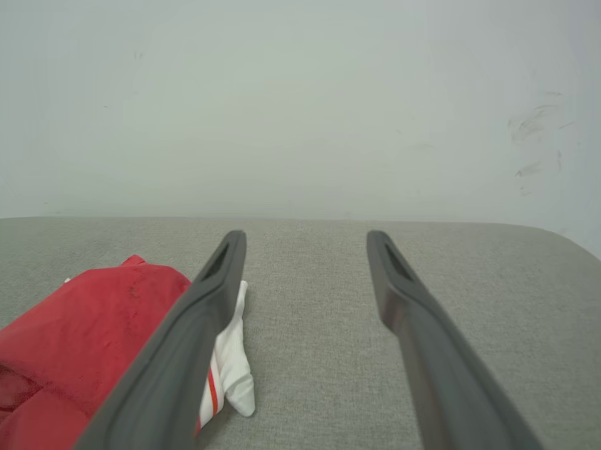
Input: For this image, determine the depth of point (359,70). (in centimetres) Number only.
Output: 53.6
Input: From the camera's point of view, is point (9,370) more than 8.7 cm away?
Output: yes
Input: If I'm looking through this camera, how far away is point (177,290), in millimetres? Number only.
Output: 271
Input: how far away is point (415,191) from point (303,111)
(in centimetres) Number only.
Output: 28.2
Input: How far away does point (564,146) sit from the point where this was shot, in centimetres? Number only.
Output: 55.4
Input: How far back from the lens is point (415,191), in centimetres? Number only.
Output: 63.5
